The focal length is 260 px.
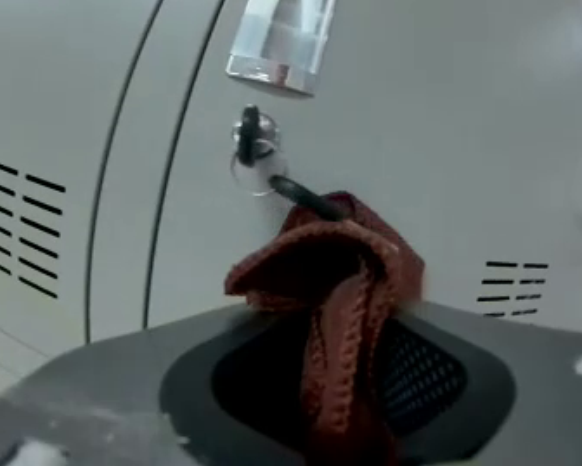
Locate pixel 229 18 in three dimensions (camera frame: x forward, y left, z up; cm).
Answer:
(9.6, 3.3, 10.0)

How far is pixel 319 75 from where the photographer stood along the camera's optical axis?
106mm

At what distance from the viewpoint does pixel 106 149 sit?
0.349 feet

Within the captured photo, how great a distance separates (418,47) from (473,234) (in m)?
0.109

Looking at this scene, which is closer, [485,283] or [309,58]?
[309,58]

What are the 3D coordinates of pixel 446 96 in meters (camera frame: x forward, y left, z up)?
(0.111, -0.083, 0.070)

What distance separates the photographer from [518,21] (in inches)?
3.99

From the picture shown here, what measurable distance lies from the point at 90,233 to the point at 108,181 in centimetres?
2.7

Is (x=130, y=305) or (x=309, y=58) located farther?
(x=130, y=305)

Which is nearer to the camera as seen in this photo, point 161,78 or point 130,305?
point 161,78

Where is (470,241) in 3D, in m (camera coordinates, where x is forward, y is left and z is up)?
(0.129, -0.098, -0.010)

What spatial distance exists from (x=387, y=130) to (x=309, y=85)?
0.144ft

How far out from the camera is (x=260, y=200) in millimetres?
117

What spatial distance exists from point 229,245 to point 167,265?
3.1 cm

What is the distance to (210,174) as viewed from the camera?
11.3 cm

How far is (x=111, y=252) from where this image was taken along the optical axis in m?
0.117

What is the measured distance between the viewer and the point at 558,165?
0.126m

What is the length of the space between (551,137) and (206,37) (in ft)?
0.741

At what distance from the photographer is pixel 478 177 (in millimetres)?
122

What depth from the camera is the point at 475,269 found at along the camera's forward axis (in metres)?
0.133

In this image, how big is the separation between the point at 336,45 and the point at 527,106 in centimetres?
13.4
